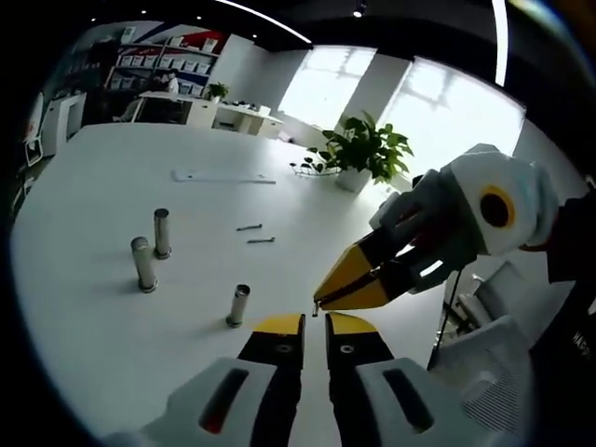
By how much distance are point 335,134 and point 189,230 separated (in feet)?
2.250

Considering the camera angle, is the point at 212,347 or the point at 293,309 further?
the point at 293,309

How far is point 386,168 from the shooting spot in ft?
2.593

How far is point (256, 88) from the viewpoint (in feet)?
13.837

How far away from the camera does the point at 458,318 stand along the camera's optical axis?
1.647 metres

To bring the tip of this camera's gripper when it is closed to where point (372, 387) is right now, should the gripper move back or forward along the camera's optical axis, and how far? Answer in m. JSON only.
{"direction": "back", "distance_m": 0.072}

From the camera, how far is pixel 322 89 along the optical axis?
300.2 cm

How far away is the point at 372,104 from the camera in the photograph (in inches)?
92.10

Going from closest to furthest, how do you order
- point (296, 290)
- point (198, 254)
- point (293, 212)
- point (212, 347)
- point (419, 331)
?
point (212, 347)
point (198, 254)
point (296, 290)
point (419, 331)
point (293, 212)

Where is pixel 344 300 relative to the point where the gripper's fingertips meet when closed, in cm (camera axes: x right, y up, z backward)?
(1.9, 0.9, -1.1)

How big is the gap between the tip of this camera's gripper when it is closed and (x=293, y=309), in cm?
13.8

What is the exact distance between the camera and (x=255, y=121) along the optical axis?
9.810 ft

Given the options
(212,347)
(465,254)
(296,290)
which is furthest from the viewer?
(296,290)

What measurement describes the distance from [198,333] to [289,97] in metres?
4.485

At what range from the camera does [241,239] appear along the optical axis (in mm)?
307

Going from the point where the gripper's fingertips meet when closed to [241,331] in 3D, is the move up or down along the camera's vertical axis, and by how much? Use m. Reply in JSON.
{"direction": "down", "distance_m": 0.056}

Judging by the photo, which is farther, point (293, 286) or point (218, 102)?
point (218, 102)

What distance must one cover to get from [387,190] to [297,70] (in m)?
3.717

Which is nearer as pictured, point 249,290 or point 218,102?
point 249,290

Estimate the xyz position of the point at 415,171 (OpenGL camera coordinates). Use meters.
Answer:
(1.311, 0.690, -2.150)

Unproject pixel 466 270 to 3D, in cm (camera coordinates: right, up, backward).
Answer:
(182.7, -51.1, -175.1)

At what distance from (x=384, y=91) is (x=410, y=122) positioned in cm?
61.0

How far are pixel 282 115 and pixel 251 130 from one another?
39.41 inches

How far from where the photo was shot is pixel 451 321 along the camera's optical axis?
1.594 metres

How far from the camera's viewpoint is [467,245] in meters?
0.114

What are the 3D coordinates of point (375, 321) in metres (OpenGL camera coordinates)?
(0.105, -0.153, -0.282)

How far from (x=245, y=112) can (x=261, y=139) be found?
7.715 ft
